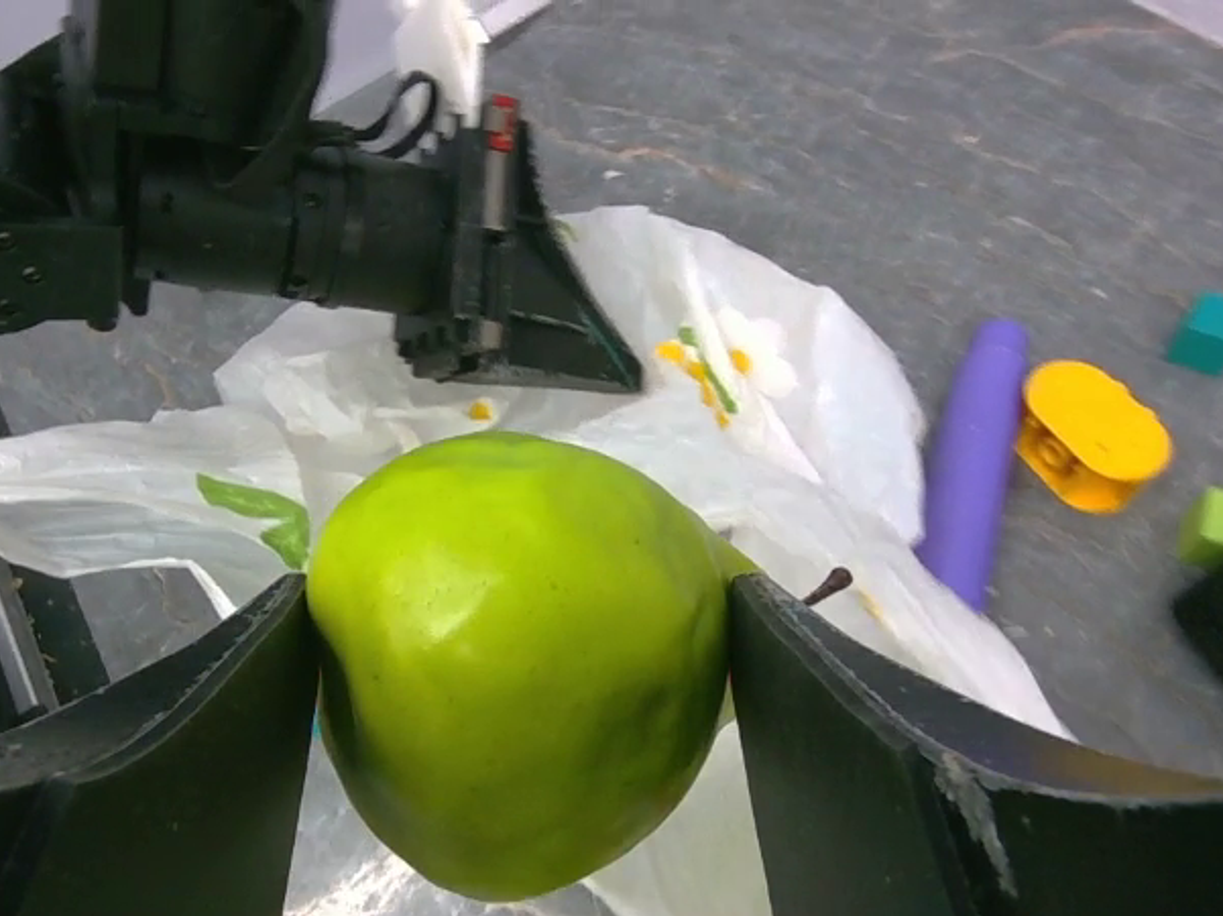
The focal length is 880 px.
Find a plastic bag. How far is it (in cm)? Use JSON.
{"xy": [772, 426], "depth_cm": 34.7}
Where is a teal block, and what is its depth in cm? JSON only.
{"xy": [1221, 324], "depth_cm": 39.3}
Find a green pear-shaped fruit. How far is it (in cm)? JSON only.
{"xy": [519, 579], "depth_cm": 11.4}
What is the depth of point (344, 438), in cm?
35.8
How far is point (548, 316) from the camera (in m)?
0.354
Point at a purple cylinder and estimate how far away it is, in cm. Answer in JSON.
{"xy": [969, 463], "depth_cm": 37.7}
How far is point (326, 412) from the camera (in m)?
0.361
